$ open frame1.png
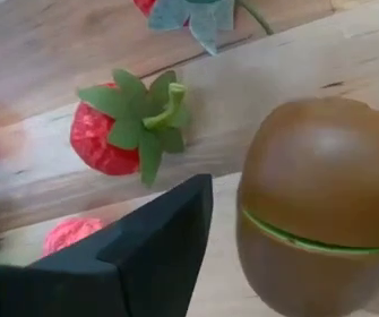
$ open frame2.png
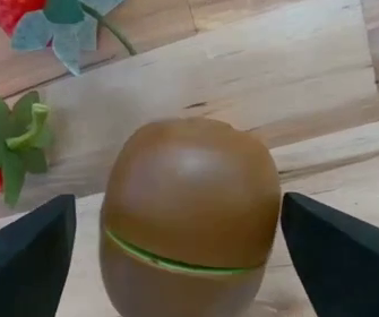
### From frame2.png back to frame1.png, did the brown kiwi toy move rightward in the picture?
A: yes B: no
A: yes

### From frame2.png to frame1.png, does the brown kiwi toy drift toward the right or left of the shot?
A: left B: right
B: right

